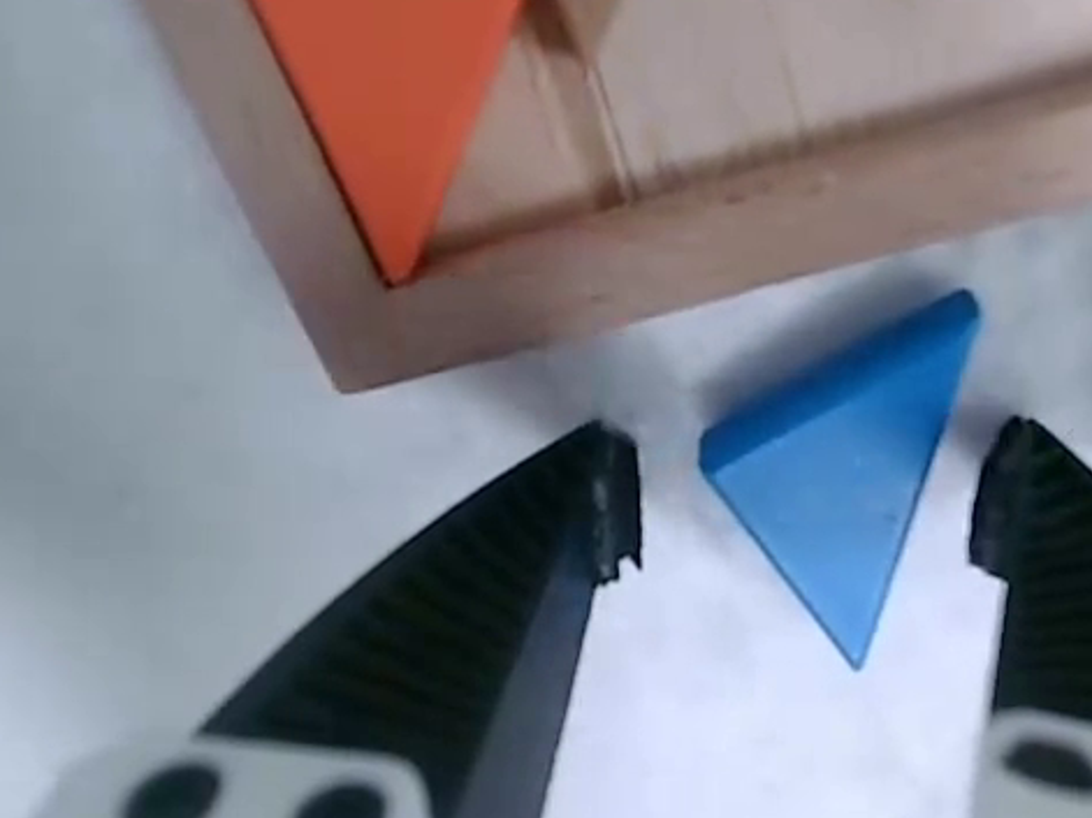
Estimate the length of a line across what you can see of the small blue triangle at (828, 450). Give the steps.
Real size ≈ 2.4 cm
Edges: (726, 415), (923, 483)
Size in the image = sqrt((923 - 726)^2 + (483 - 415)^2) = 208 px
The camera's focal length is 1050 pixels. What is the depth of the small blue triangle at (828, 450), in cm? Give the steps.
Depth = focal length * real size / size in the image = 1050 * 2.4 / 208 = 12.1 cm
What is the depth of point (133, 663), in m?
0.138
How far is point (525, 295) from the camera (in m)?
0.110
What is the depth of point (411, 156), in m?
0.102
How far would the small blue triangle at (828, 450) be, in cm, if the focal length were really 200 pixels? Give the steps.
Depth = focal length * real size / size in the image = 200 * 2.4 / 208 = 2.3 cm
